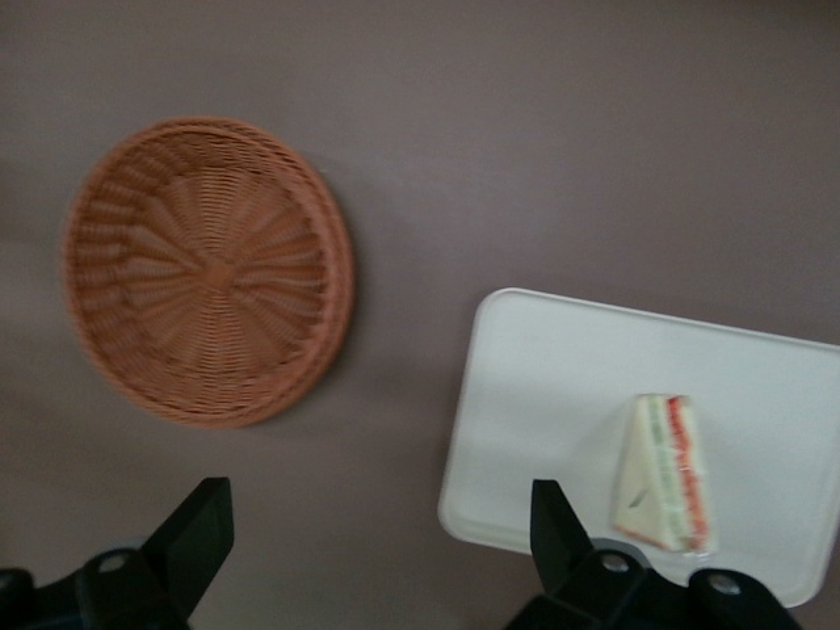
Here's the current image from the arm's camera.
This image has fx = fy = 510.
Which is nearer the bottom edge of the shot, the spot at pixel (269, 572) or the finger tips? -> the spot at pixel (269, 572)
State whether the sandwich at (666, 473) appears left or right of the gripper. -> right
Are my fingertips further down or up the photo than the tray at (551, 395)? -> down
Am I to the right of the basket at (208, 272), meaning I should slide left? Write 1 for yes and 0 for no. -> 1
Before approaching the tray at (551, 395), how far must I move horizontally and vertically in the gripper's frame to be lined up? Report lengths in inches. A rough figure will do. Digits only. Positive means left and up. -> [-6, -3]
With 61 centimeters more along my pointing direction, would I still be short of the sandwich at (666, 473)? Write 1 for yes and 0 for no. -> 0
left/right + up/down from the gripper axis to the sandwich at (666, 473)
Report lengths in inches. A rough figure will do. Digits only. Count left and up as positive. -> [-9, -5]
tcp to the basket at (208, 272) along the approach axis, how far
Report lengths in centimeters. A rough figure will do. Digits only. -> 37
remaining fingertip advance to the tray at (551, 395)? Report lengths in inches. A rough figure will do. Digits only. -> 13
